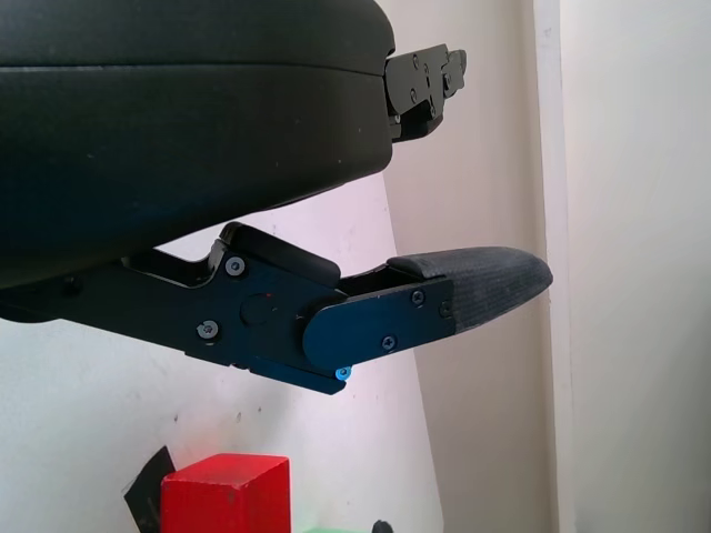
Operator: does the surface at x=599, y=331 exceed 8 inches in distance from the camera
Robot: yes
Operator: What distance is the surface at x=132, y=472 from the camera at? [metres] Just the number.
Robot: 0.126
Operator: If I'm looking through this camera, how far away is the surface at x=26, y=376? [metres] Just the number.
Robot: 0.102
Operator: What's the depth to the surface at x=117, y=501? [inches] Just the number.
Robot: 4.7
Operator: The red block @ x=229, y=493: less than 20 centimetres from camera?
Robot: yes
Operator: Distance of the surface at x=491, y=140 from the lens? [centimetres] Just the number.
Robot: 32.7
